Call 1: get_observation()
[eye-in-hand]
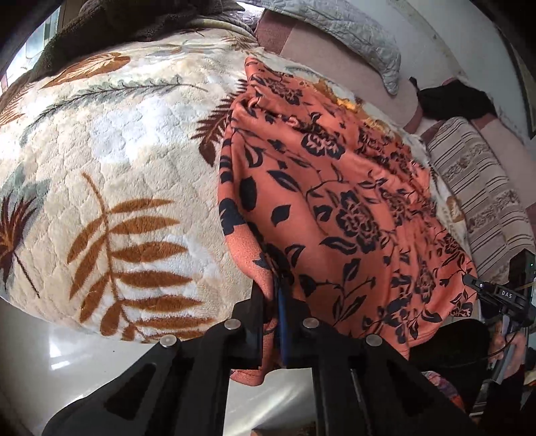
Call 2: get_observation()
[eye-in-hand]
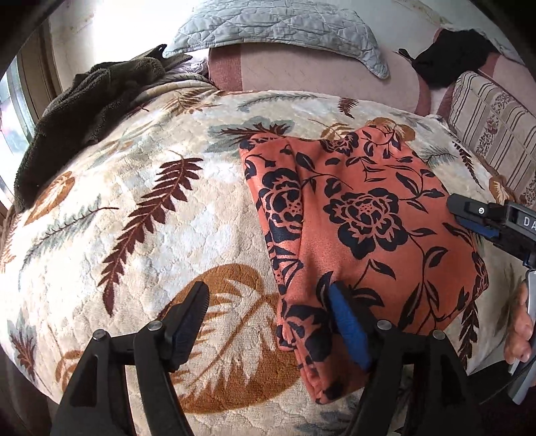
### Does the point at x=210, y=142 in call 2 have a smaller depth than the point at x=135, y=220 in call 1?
no

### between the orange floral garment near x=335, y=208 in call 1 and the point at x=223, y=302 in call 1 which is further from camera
orange floral garment near x=335, y=208 in call 1

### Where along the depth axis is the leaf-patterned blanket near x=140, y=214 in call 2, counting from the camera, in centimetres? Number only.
19.9

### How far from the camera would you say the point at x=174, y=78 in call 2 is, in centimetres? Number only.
43.1

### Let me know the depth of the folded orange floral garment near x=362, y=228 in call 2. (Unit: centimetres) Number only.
14.0

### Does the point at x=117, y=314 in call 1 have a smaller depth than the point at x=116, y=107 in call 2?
yes

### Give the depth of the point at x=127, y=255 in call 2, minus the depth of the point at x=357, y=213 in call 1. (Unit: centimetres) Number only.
-4.1

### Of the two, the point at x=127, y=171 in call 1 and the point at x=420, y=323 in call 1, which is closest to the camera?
point at x=127, y=171 in call 1

